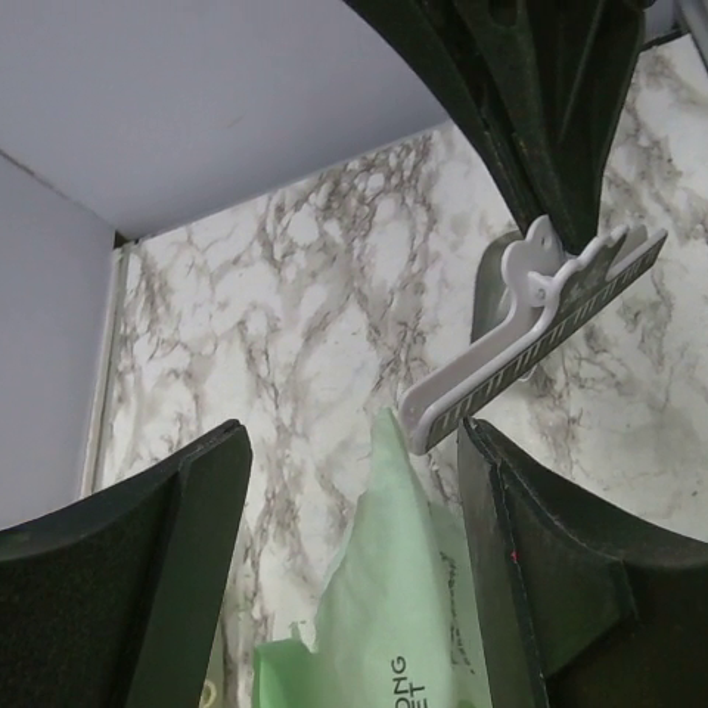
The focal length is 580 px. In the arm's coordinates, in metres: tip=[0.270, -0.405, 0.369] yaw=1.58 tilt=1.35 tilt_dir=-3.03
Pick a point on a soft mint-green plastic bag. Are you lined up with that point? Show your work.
Soft mint-green plastic bag: pixel (398, 645)
Spot straight below the gripper: (561, 570)
Gap right in the image ≈ -0.050 m
Gap up in the image ≈ -0.051 m
Image right, in the arm's axes = (cos(yaw), sin(yaw)) = (cos(1.58), sin(1.58)) = (-0.009, 1.000)
Image up, in the arm's axes = (-sin(yaw), cos(yaw)) = (-1.000, -0.009)
Move = gap right × image right + gap up × image up = -0.050 × (-0.009, 1.000) + (-0.051) × (-1.000, -0.009) = (0.051, -0.050) m
Target = tip + move = (0.270, -0.405) + (0.051, -0.050) = (0.321, -0.455) m
Length of the move = √(0.051² + (-0.050)²) = 0.071 m
Lined up (within 0.02 m)? 0.071 ≥ 0.02, so no
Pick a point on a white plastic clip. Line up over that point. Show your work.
White plastic clip: pixel (556, 291)
Spot straight below the gripper: (561, 570)
Gap right in the image ≈ 0.053 m
Gap up in the image ≈ 0.046 m
Image right, in the arm's axes = (cos(yaw), sin(yaw)) = (cos(1.58), sin(1.58)) = (-0.009, 1.000)
Image up, in the arm's axes = (-sin(yaw), cos(yaw)) = (-1.000, -0.009)
Move = gap right × image right + gap up × image up = 0.053 × (-0.009, 1.000) + 0.046 × (-1.000, -0.009) = (-0.046, 0.053) m
Target = tip + move = (0.270, -0.405) + (-0.046, 0.053) = (0.224, -0.352) m
Length of the move = √((-0.046)² + 0.053²) = 0.070 m
Lined up before moving (within 0.02 m)? 0.070 ≥ 0.02, so no
